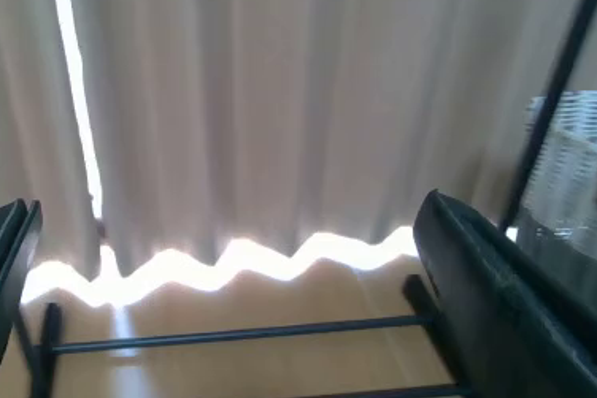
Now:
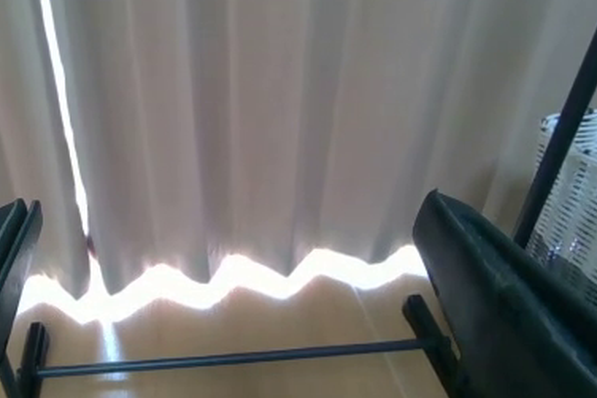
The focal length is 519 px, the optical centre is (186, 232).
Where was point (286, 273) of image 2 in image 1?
[290, 255]
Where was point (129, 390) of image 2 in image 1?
[141, 364]
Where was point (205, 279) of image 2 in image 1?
[212, 262]
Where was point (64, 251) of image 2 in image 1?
[77, 237]
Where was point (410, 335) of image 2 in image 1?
[408, 311]
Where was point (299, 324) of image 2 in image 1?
[302, 303]
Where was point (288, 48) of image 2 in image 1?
[289, 38]
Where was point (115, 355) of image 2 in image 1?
[127, 332]
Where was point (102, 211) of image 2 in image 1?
[114, 200]
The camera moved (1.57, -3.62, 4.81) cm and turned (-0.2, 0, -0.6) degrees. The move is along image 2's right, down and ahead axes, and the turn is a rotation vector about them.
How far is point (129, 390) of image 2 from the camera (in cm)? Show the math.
In image 1: (141, 364)
Lens distortion: small
With the camera's turn undone = (141, 364) rotated by (0.2, 0, 0.6) degrees = (140, 362)
Parallax in y = 362 - 390 = -28 px
Pixels from centre = 362 - 232 = 130 px
Depth = (focal length × move down - pixels from centre × move ahead) / parallax = (519 × (-3.62) - 130 × 4.81) / (-28) = (-1878.78 - 625.3) / (-28) = -2504.08 / (-28) = 89.4 cm
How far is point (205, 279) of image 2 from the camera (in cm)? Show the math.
In image 1: (212, 262)
Lens distortion: small
With the camera's turn undone = (212, 262) rotated by (0.2, 0, 0.6) degrees = (212, 260)
Parallax in y = 260 - 279 = -19 px
Pixels from centre = 260 - 232 = 28 px
Depth = (focal length × move down - pixels from centre × move ahead) / parallax = (519 × (-3.62) - 28 × 4.81) / (-19) = (-1878.78 - 134.68) / (-19) = -2013.46 / (-19) = 106.0 cm
